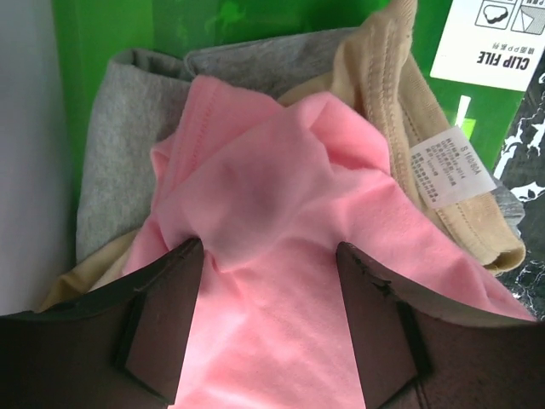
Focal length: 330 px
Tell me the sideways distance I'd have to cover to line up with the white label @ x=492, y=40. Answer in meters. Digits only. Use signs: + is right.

0.112

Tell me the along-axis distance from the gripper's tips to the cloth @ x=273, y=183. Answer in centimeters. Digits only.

0.9

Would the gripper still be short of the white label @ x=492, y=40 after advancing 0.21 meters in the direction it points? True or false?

False.

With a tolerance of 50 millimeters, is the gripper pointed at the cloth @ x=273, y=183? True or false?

True.

